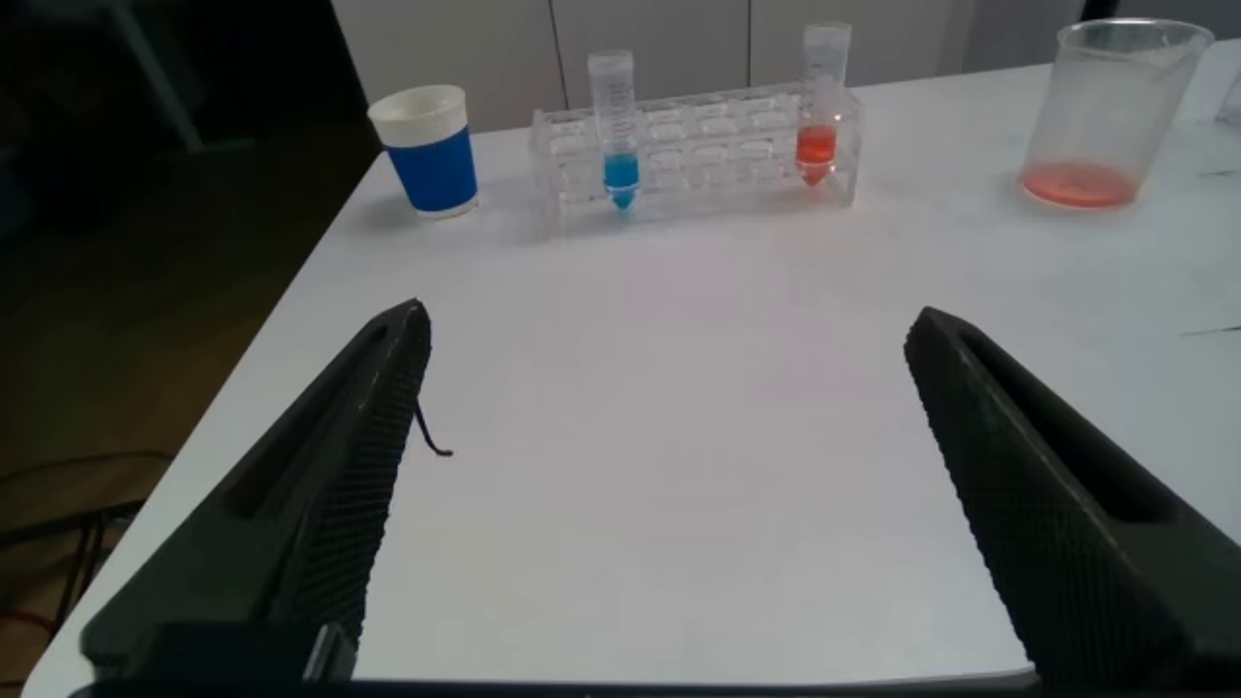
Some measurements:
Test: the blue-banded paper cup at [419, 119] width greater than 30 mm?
Yes
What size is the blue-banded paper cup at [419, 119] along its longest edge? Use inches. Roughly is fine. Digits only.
4
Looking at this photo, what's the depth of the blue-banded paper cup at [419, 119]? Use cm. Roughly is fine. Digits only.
47
